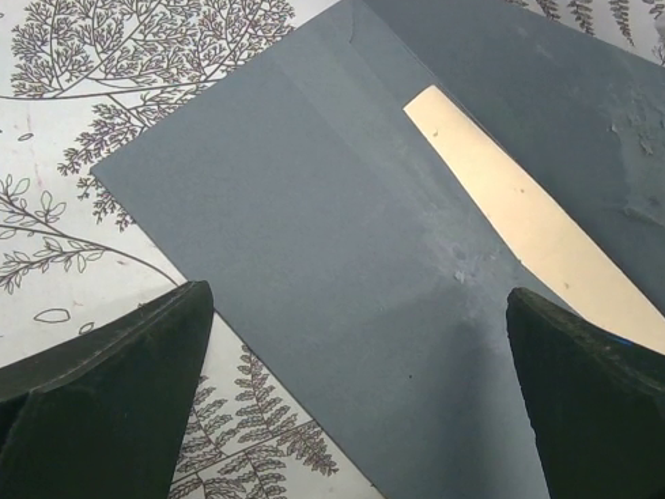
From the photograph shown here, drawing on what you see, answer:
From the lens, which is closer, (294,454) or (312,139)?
(294,454)

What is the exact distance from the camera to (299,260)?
16.3 cm

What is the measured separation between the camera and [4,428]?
0.07 meters

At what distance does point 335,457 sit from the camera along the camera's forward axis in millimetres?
152

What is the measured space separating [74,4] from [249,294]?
10.9 cm

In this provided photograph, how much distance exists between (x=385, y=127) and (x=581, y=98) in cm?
6.7

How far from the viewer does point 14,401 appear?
2.84 inches

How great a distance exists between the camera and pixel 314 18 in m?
0.18

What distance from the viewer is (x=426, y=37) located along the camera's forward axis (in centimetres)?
18.5

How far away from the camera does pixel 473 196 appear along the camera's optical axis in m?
0.18

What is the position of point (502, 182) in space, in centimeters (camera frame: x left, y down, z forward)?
(-5.9, -2.3, 18.1)

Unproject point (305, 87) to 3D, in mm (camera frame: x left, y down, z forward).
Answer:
(9, -54, 177)

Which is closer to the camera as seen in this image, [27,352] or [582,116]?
[27,352]

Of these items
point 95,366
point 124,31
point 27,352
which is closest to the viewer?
point 95,366

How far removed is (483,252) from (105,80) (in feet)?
0.43

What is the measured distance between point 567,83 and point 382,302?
0.318ft

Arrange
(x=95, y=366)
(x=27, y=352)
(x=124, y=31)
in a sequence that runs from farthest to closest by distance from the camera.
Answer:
(x=124, y=31) > (x=27, y=352) > (x=95, y=366)

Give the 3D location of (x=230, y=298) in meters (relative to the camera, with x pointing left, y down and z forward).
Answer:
(0.029, 0.014, 0.157)

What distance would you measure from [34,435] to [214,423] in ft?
0.26

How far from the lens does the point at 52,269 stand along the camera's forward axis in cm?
15.1

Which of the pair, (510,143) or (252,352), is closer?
(252,352)

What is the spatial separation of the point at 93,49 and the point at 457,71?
120 mm

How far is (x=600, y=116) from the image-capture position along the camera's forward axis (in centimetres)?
17.3
